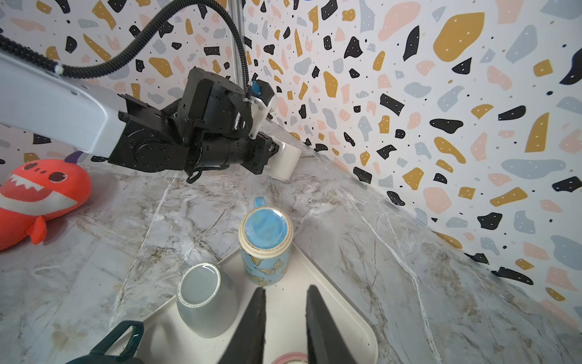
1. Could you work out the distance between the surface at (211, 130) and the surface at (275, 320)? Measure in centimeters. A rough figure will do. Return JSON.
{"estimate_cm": 29}
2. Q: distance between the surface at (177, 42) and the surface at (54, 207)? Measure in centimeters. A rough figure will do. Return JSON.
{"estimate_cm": 47}
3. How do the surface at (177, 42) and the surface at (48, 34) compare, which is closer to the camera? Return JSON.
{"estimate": "surface at (48, 34)"}
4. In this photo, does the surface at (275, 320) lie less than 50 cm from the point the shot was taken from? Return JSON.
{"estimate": true}
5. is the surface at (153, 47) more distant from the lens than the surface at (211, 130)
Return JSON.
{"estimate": true}
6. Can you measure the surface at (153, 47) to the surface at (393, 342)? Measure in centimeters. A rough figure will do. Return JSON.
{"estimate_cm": 81}
